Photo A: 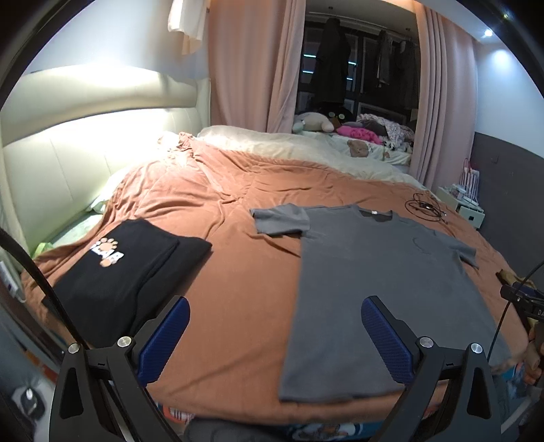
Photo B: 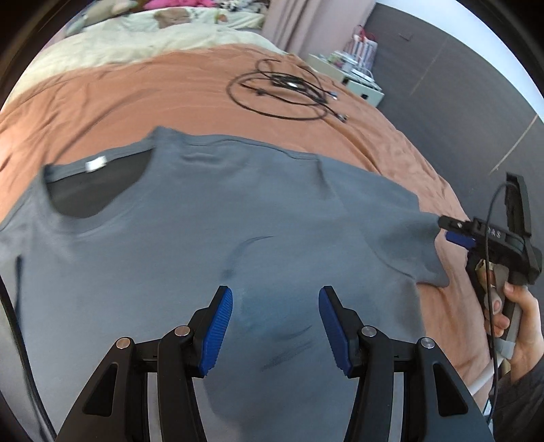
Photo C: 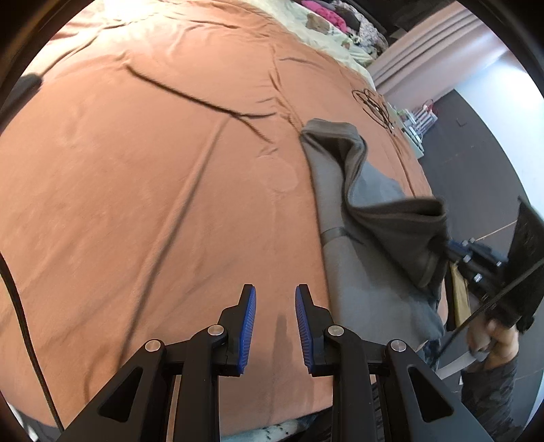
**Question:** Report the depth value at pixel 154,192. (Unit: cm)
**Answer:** 13.8 centimeters

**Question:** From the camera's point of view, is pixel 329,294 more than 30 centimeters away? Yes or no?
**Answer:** no

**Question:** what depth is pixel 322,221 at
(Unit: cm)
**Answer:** 22.3 centimeters

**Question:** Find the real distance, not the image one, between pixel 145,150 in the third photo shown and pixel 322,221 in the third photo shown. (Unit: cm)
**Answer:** 19.0 centimeters

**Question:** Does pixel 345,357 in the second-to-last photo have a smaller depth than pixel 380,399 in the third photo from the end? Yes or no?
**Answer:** yes

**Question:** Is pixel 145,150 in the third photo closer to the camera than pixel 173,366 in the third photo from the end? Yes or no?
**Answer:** yes

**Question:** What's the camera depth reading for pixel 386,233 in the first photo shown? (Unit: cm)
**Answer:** 61.2 centimeters

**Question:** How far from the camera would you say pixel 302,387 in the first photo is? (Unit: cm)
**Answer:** 21.5 centimeters

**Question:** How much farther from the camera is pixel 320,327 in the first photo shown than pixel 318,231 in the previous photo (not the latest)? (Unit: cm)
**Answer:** 10.0 centimeters

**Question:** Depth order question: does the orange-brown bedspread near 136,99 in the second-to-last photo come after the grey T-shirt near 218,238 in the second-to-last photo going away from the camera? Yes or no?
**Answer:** yes

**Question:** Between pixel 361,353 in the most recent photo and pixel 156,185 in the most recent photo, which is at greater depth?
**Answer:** pixel 156,185 in the most recent photo

